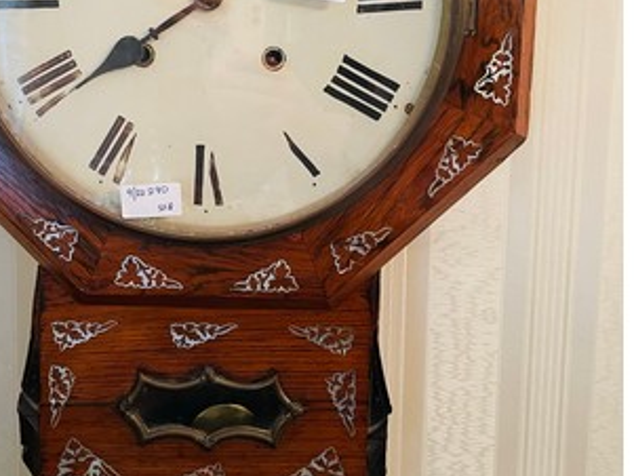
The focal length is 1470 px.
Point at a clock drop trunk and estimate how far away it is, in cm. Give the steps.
Location: (205, 449)
Edges: (24, 424), (382, 474)
Span in the image = √((382 − 24)² + (474 − 424)²) = 361 px
True span ≈ 23.9 cm
Depth = focal length × true span / span in the image = 1470 × 23.9 / 361 = 97.3 cm
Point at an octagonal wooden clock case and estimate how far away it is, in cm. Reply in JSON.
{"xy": [211, 89], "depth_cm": 94.4}
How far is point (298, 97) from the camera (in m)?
0.94
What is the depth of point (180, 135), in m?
0.95
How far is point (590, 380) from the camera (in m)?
1.10
